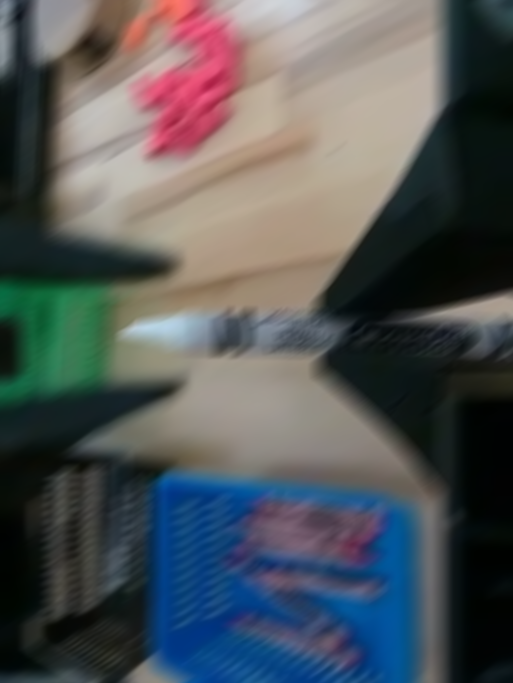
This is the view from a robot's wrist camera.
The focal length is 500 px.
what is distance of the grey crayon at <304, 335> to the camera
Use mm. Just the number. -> 102
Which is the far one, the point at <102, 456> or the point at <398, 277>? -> point at <102, 456>
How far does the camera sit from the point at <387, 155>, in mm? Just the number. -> 289
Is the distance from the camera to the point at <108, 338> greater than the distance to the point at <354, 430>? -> yes
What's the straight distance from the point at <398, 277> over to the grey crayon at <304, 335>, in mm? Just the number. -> 29
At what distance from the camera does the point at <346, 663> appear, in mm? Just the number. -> 254
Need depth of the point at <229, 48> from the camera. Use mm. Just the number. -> 373
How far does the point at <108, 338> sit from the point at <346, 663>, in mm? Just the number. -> 313
